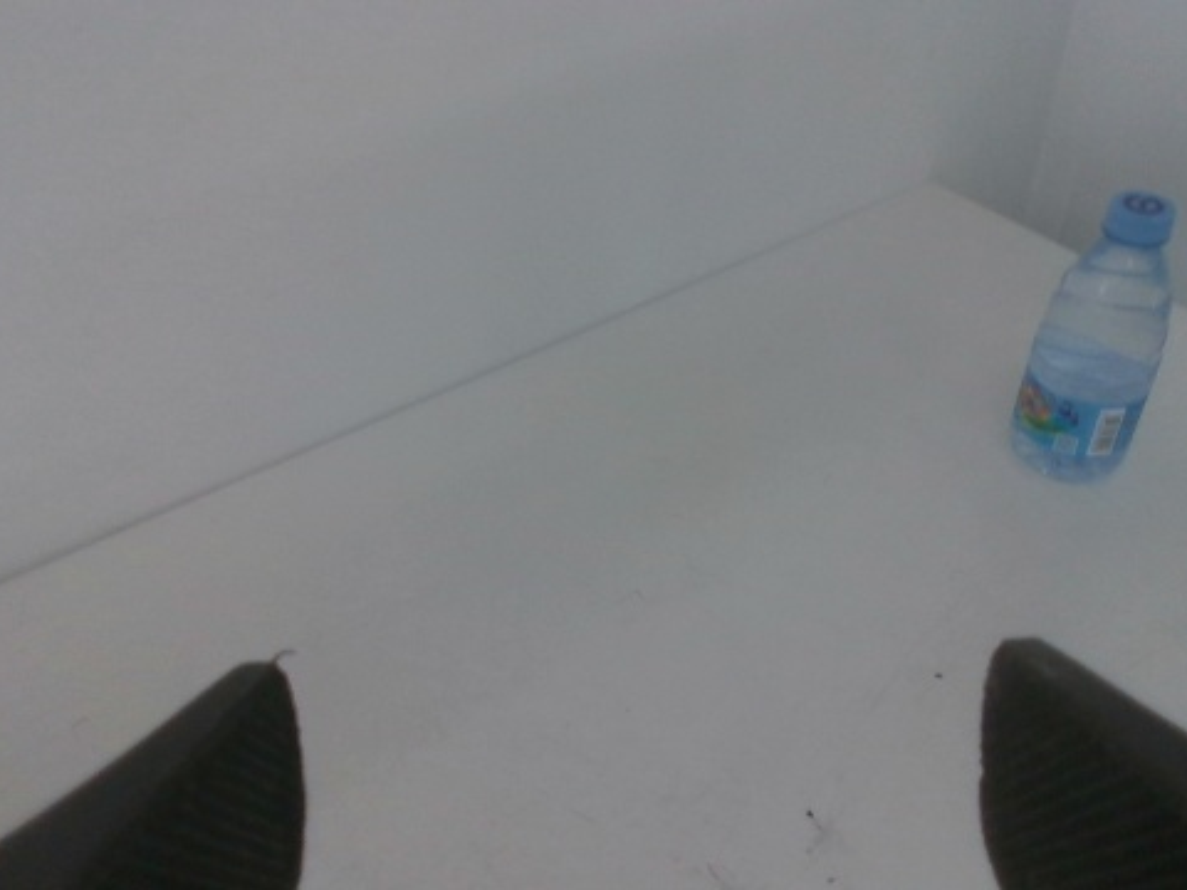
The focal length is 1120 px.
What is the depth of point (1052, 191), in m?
0.981
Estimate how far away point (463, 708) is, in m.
0.545
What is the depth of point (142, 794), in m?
0.088
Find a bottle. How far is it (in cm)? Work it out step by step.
Location: (1096, 344)
Opposite edges: (1052, 472), (1155, 197)
Span in pixels = √((1155 - 1052)² + (472 - 197)²) = 294 px
True span ≈ 15.8 cm
Distance from the camera = focal length × true span / span in pixels = 1120 × 15.8 / 294 = 60.2 cm
